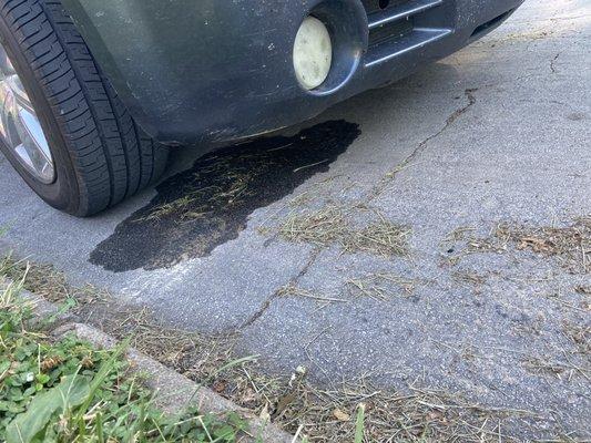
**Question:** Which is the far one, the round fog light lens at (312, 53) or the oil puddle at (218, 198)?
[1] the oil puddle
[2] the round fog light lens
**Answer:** 1

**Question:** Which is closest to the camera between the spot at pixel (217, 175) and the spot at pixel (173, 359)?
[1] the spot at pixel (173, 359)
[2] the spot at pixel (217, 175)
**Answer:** 1

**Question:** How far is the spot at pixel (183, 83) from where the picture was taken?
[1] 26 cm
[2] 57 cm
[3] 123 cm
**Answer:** 3

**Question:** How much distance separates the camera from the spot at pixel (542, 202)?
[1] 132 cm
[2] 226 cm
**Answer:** 1

